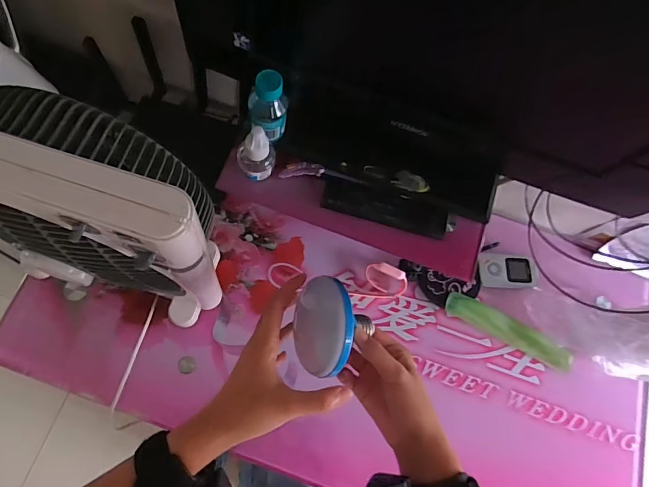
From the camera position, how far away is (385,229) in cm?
50.4

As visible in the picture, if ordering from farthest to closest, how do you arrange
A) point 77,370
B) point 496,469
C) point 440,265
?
point 496,469 > point 77,370 > point 440,265

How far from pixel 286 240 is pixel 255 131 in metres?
0.274

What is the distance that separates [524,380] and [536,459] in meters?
0.112

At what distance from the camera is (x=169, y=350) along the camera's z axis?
59.3 centimetres

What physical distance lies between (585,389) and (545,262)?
0.259 metres

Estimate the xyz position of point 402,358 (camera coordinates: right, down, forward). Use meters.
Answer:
(0.073, 0.111, 0.403)

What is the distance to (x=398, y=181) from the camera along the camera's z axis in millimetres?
498

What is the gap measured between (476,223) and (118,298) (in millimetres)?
534

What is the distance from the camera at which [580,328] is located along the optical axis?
0.640 m

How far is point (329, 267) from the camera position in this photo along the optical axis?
0.681 meters

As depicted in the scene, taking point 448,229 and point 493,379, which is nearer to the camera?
point 448,229

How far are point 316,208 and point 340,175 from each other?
0.051m

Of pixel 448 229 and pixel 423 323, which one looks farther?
pixel 423 323

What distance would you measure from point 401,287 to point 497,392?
215mm

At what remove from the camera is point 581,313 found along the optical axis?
0.630 meters

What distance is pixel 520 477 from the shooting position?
63.8cm

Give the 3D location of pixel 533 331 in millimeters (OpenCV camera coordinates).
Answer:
(317, 136, 668)

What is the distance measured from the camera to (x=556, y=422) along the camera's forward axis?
657mm

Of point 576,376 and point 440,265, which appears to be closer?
point 440,265

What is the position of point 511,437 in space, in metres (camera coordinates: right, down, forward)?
(0.276, 0.293, 0.650)

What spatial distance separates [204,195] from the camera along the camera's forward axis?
16.82 inches

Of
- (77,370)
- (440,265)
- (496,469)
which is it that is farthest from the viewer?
(496,469)
